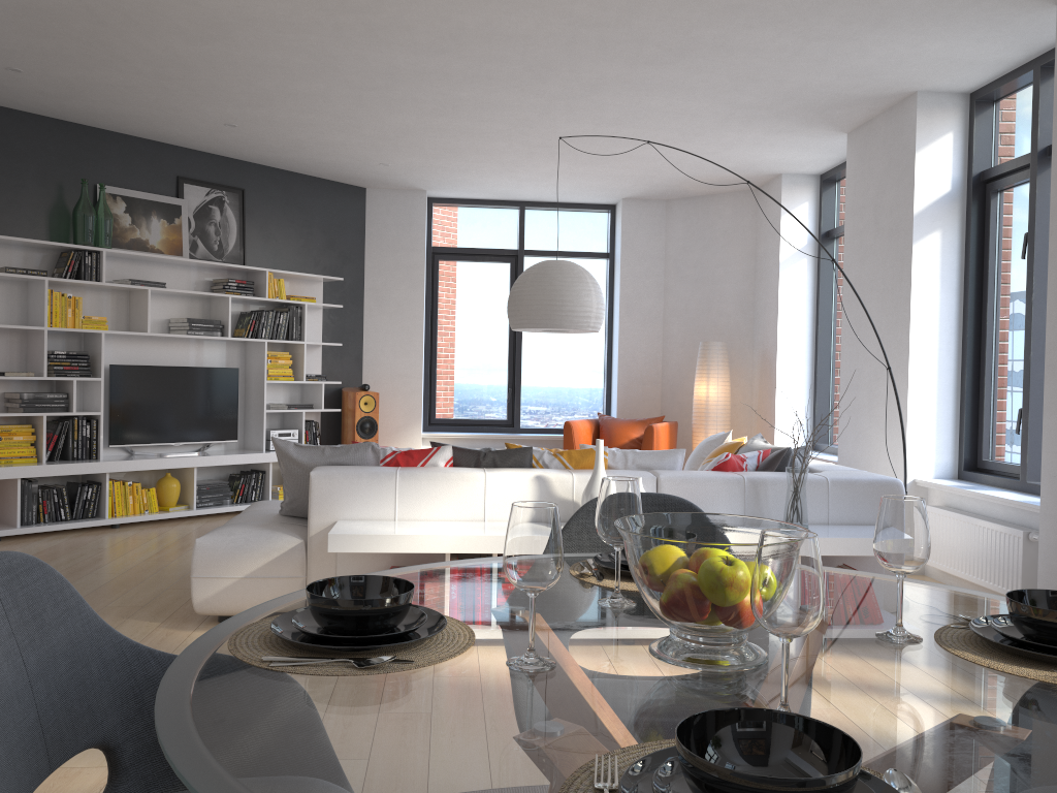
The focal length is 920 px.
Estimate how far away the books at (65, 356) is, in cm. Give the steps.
Edges: (47, 355), (89, 357)
Actual size ≈ 31.0 cm
Size in pixels = sqrt((89 - 47)^2 + (357 - 355)^2) = 42 px
Distance = focal length * actual size / size in pixels = 920 * 31.0 / 42 = 679.0 cm
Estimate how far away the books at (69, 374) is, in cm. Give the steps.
Edges: (47, 374), (91, 374)
Actual size ≈ 32.0 cm
Size in pixels = 91 - 47 = 44 px
Distance = focal length * actual size / size in pixels = 920 * 32.0 / 44 = 669.1 cm
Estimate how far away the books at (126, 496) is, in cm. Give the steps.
Edges: (126, 481), (129, 516)
Actual size ≈ 26.1 cm
Size in pixels = sqrt((129 - 126)^2 + (516 - 481)^2) = 35 px
Distance = focal length * actual size / size in pixels = 920 * 26.1 / 35 = 686.1 cm
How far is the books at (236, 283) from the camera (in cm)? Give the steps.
Edges: (212, 281), (254, 285)
Actual size ≈ 34.7 cm
Size in pixels = sqrt((254 - 212)^2 + (285 - 281)^2) = 42 px
Distance = focal length * actual size / size in pixels = 920 * 34.7 / 42 = 760.1 cm
